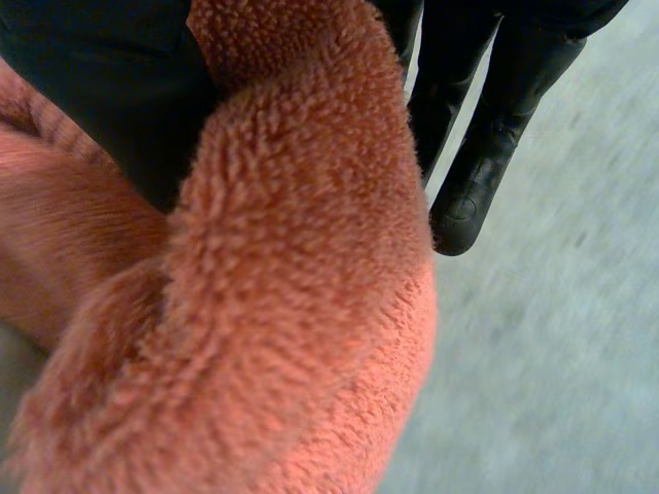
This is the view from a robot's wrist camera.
From the viewpoint of this photo, point (644,159) is 435 mm away.
From the viewpoint of this photo, point (622,85) is 435 mm away.
From the viewpoint of this photo, point (638,82) is 433 mm away.
From the viewpoint of this photo, point (602,42) is 436 mm away.
From the viewpoint of this photo, point (484,301) is 459 mm away.
From the viewpoint of this photo, point (577,221) is 445 mm away.
